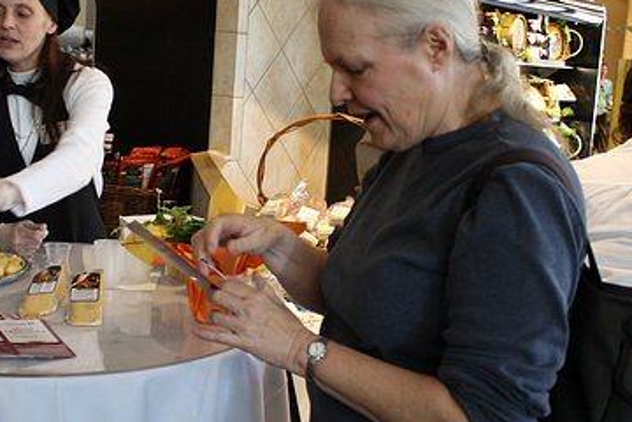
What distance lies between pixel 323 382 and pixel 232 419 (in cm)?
58

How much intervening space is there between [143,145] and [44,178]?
3.47 meters

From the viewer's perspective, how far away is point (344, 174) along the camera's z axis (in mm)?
5856

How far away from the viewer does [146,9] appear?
549 centimetres

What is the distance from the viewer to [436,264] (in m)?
1.18

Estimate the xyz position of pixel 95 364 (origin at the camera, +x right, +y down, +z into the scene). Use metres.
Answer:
(-0.41, 0.29, 1.53)

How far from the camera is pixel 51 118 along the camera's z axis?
2.49 meters

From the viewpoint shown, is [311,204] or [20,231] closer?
[20,231]

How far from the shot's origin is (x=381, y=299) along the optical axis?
1218 mm

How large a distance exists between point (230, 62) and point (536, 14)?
2166 millimetres

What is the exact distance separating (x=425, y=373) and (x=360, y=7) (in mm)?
532

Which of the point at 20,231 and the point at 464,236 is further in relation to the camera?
the point at 20,231

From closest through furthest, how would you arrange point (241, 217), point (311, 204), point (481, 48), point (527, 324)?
point (527, 324)
point (481, 48)
point (241, 217)
point (311, 204)

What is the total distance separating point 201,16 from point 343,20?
423cm

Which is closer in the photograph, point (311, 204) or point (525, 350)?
point (525, 350)

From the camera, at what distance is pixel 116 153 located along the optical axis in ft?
16.5

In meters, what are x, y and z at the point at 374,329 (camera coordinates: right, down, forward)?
(0.08, 0.17, 1.23)

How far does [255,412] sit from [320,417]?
1.43ft

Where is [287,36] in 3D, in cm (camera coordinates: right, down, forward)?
(-19, -113, 548)

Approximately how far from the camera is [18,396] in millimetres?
1438

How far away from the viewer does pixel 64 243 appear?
8.31ft

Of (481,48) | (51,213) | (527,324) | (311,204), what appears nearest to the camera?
(527,324)

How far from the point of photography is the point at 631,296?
1.22m
